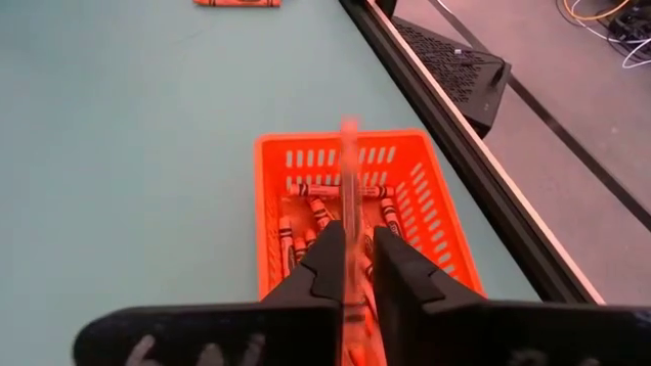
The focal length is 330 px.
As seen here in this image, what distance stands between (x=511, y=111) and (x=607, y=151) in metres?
0.429

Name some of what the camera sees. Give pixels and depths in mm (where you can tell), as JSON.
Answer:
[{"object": "thin orange crayon", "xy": [350, 173]}, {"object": "orange slotted plastic bin", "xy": [447, 229], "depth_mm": 194}]

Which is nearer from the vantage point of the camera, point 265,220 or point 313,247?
point 313,247

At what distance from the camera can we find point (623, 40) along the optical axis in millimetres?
1901

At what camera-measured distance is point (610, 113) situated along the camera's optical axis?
153.5 cm

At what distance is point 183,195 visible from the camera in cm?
24.1

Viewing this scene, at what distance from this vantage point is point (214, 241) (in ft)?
0.745

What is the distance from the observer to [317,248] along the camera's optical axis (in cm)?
8.6

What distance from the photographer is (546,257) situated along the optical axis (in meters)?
0.236

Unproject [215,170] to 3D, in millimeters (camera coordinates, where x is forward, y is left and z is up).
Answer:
(254, 84, 10)

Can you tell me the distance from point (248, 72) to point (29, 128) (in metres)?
0.175

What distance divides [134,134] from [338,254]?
0.242m

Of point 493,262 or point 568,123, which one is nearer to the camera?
point 493,262

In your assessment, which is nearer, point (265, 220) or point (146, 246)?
point (265, 220)

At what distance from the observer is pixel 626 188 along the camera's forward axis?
1.295 metres

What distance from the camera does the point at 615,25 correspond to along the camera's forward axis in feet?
6.369

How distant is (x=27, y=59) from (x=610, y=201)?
1.672 meters

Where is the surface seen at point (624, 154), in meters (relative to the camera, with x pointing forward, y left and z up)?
(1.396, -1.291, 0.121)
